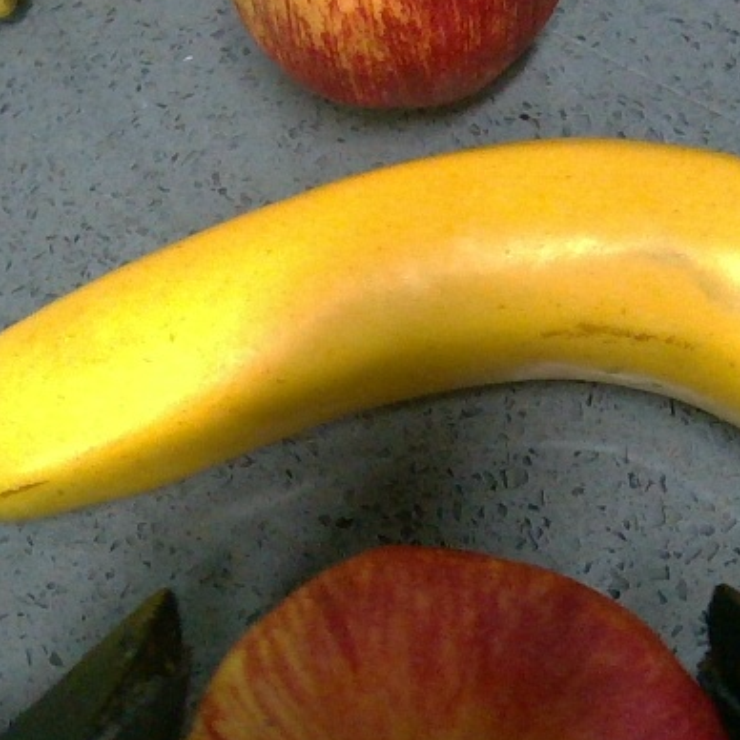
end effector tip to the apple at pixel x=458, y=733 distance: 3.1 cm
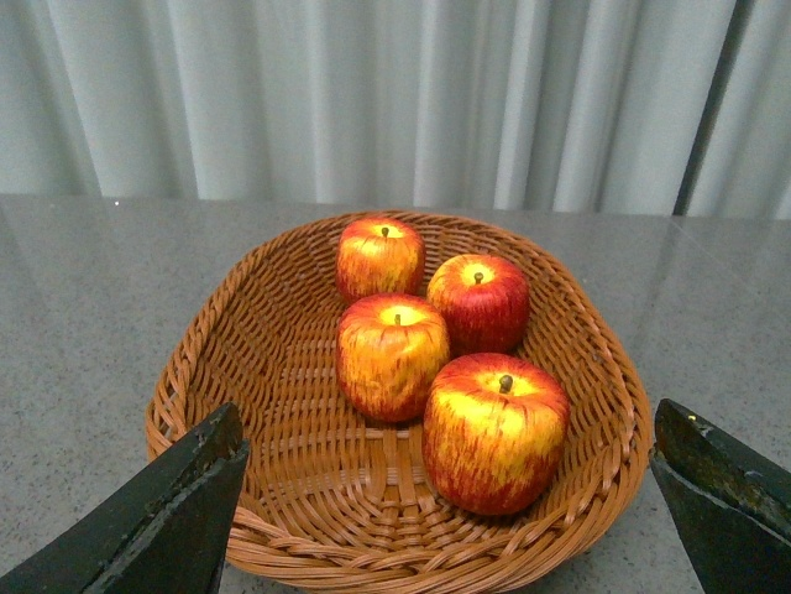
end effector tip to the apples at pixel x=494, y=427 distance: 11.1 cm
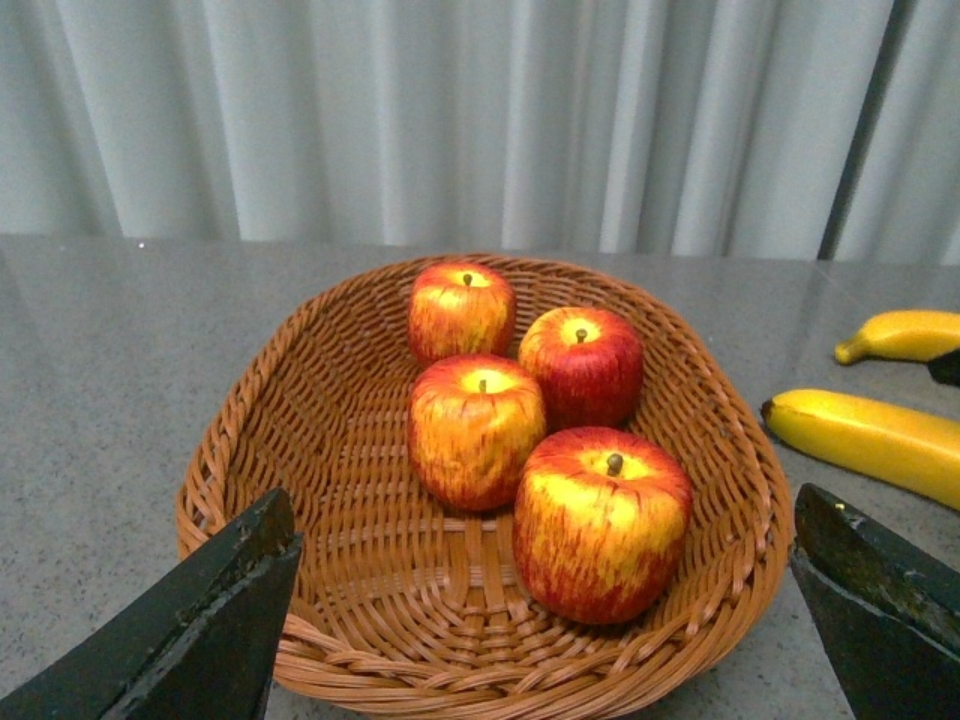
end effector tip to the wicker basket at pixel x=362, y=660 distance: 10.0 cm
